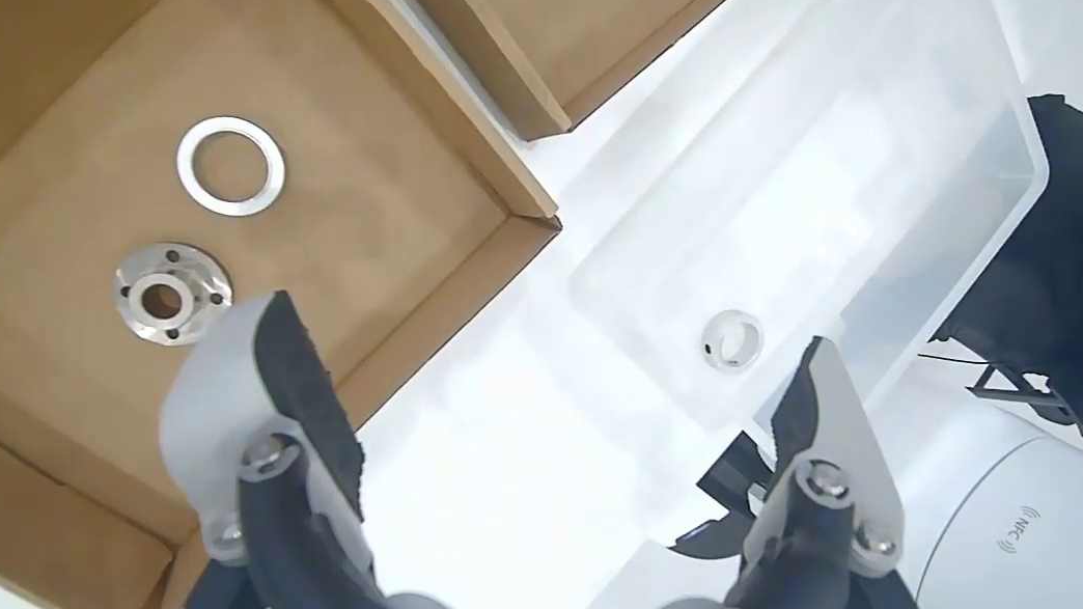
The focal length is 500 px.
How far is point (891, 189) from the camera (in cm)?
41.9
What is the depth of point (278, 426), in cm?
7.9
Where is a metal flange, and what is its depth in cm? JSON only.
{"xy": [172, 280], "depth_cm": 24.7}
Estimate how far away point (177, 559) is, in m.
0.283
